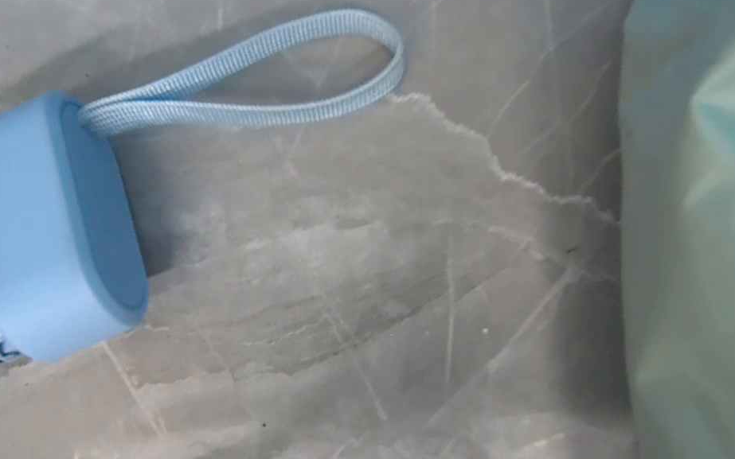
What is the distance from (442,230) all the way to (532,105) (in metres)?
0.03

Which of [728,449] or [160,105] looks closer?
[728,449]

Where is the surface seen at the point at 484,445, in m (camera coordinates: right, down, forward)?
(0.027, 0.048, 0.124)

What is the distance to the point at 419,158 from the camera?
0.428 feet

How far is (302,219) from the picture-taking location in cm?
13.2

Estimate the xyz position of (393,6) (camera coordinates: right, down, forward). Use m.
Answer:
(0.006, -0.048, 0.134)

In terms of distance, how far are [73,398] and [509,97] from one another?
130 mm

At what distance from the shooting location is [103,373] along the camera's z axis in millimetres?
134

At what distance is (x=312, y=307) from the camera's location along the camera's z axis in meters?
0.13

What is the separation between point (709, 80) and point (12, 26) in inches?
6.20

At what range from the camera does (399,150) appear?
0.13 m

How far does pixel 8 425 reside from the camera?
0.14 m

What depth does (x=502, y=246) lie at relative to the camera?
127 mm

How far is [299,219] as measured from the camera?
0.432 feet

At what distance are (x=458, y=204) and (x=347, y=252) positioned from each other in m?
0.03

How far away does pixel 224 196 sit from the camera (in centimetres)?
13.4

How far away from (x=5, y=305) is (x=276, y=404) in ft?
0.20

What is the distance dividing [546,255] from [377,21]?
0.06 metres

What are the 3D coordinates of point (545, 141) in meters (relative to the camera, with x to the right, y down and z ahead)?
(0.040, -0.018, 0.128)

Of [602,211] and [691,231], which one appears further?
[602,211]

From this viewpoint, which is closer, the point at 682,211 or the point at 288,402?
the point at 682,211
